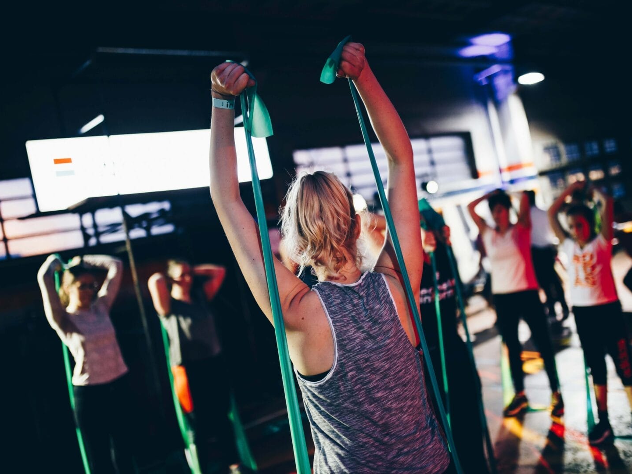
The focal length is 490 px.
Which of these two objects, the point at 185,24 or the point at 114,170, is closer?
the point at 114,170

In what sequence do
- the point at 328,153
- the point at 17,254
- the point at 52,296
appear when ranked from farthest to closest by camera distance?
1. the point at 328,153
2. the point at 17,254
3. the point at 52,296

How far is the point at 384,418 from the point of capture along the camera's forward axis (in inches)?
38.0

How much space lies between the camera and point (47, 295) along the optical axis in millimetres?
3096

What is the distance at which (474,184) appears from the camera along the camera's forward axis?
8904mm

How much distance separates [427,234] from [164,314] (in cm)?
210

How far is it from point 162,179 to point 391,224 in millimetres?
4002

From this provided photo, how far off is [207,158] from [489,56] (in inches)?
220

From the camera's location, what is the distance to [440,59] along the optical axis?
626 centimetres

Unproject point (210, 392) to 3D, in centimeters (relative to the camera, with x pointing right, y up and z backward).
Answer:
(-83, -121, -382)

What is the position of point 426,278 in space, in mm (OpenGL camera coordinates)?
(616, -231, -2726)

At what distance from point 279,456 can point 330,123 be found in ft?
16.1

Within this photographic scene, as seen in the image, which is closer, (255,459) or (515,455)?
(515,455)

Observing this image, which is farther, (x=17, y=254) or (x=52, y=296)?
(x=17, y=254)

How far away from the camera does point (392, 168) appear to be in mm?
1177

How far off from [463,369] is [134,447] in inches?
125

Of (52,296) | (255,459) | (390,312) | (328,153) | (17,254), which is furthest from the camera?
(328,153)

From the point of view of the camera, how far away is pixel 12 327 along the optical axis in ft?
14.6

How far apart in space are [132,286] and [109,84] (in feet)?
7.34

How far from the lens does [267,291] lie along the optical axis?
955 mm

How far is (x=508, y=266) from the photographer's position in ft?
11.8

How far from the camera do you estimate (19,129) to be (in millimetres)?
4831

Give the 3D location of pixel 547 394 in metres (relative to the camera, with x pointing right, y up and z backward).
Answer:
(1.90, -1.29, -3.99)
